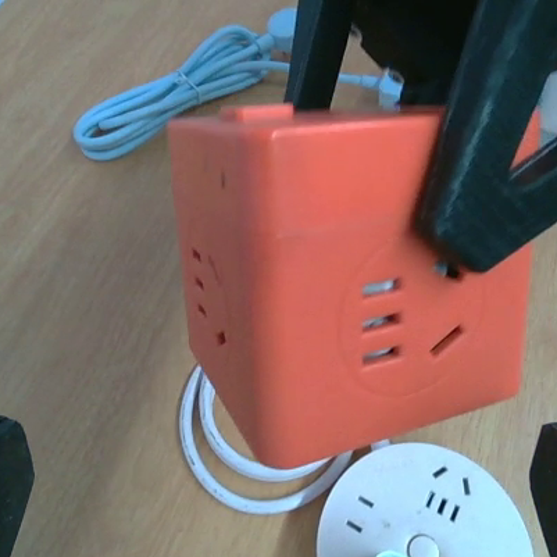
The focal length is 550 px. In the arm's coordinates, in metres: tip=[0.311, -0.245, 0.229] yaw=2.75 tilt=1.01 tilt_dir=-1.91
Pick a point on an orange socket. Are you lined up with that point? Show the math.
Orange socket: pixel (332, 338)
Where the gripper would land, going straight down: (281, 449)
Error right in the image ~ 0.009 m
Error up in the image ~ 0.015 m
Image right, in the arm's axes = (cos(yaw), sin(yaw)) = (cos(2.75), sin(2.75)) = (-0.924, 0.382)
Image up, in the arm's axes = (-sin(yaw), cos(yaw)) = (-0.382, -0.924)
Move = error right * image right + error up * image up = 0.009 * (-0.924, 0.382) + 0.015 * (-0.382, -0.924) = (-0.014, -0.010) m
Target = tip + move = (0.311, -0.245) + (-0.014, -0.010) = (0.297, -0.255) m
Distance to move = sqrt((-0.014)**2 + (-0.010)**2) = 0.017 m
Lined up (within 0.02 m)? 0.017 < 0.02, so yes
